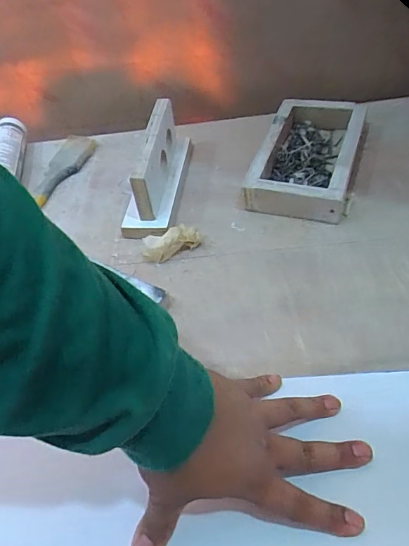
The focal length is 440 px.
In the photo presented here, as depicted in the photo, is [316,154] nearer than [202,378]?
No

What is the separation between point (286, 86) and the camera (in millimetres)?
724

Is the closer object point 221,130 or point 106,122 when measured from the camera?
point 221,130

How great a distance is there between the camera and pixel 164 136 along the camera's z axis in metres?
0.569

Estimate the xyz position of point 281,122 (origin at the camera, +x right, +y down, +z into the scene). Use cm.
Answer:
(10.6, -20.7, 60.2)

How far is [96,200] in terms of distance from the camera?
1.966ft

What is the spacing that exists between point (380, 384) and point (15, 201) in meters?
0.318

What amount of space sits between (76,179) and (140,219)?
16.5 cm

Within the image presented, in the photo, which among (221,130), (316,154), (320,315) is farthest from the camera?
(221,130)

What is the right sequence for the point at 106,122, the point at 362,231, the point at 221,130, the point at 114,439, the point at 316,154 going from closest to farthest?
the point at 114,439 < the point at 362,231 < the point at 316,154 < the point at 221,130 < the point at 106,122

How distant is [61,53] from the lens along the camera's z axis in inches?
27.28

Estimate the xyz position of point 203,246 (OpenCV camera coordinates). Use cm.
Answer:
(-0.1, -3.1, 51.5)

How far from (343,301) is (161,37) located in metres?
0.511

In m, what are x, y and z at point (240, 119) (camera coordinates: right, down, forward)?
(0.056, -0.237, 0.679)

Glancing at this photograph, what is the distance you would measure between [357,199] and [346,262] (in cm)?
10.4

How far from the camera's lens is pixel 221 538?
309 millimetres

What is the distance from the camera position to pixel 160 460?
25.2 cm

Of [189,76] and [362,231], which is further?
[189,76]

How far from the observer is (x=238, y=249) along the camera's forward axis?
513mm

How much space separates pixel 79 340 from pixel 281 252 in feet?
1.099

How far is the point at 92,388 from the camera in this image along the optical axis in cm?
21.4

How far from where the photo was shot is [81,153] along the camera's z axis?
651 mm

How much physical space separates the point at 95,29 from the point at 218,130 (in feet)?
0.784
